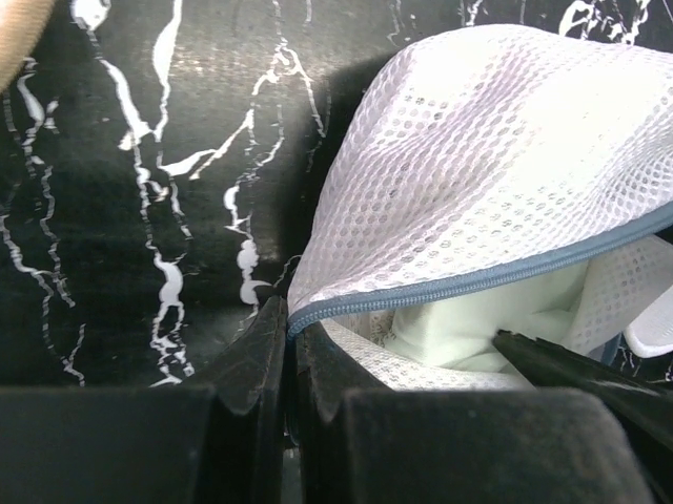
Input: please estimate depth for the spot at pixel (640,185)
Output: 14.1 centimeters.
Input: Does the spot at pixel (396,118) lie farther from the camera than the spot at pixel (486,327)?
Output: no
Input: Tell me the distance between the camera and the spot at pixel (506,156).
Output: It's roughly 12.2 centimeters from the lens.
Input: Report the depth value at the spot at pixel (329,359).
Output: The depth is 9.4 centimeters.
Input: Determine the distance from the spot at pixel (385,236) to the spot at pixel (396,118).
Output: Around 4.6 centimeters, point to point.
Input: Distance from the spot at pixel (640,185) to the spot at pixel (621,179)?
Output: Somewhere around 0.8 centimeters.
